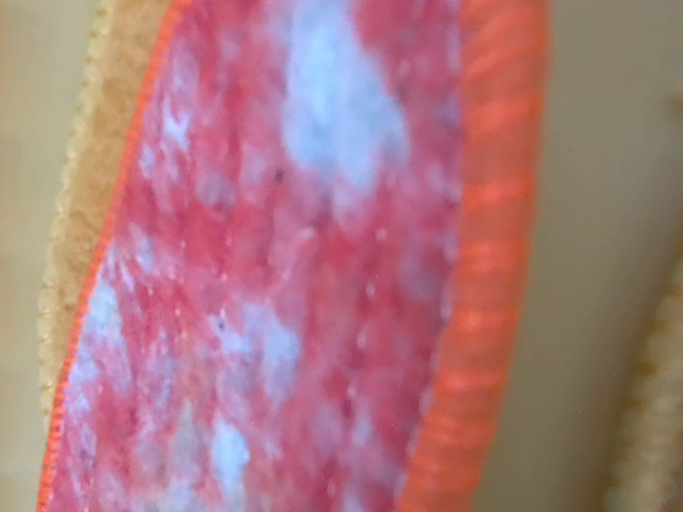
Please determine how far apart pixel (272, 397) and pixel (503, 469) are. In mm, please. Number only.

33

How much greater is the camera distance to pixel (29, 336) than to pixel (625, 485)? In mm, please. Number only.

31

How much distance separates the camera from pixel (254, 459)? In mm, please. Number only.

79

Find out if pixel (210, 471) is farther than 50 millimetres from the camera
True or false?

True.

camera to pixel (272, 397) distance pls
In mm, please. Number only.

79

